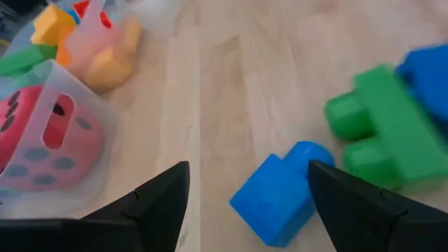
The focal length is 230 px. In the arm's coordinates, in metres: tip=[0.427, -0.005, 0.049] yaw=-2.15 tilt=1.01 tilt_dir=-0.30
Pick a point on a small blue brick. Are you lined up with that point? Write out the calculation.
Small blue brick: at (275, 199)
Spot straight below the gripper: (262, 185)
Gap right in the image ≈ 0.006 m
Gap up in the image ≈ -0.009 m
Image right, in the arm's axes = (cos(yaw), sin(yaw)) = (cos(-2.15), sin(-2.15)) = (-0.547, -0.837)
Image up, in the arm's axes = (-sin(yaw), cos(yaw)) = (0.837, -0.547)
Move = gap right × image right + gap up × image up = 0.006 × (-0.547, -0.837) + (-0.009) × (0.837, -0.547) = (-0.011, 0.000) m
Target = tip + move = (0.427, -0.005) + (-0.011, 0.000) = (0.416, -0.005) m
Distance to move = √((-0.011)² + 0.000²) = 0.011 m
Lined up (within 0.02 m)? 0.011 < 0.02, so yes
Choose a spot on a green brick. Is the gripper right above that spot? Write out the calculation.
Green brick: at (384, 134)
Spot straight below the gripper: (262, 185)
Gap right in the image ≈ 0.065 m
Gap up in the image ≈ 0.014 m
Image right, in the arm's axes = (cos(yaw), sin(yaw)) = (cos(-2.15), sin(-2.15)) = (-0.547, -0.837)
Image up, in the arm's axes = (-sin(yaw), cos(yaw)) = (0.837, -0.547)
Move = gap right × image right + gap up × image up = 0.065 × (-0.547, -0.837) + 0.014 × (0.837, -0.547) = (-0.024, -0.062) m
Target = tip + move = (0.427, -0.005) + (-0.024, -0.062) = (0.403, -0.067) m
Distance to move = √((-0.024)² + (-0.062)²) = 0.066 m
Lined up (within 0.02 m)? 0.066 ≥ 0.02, so no
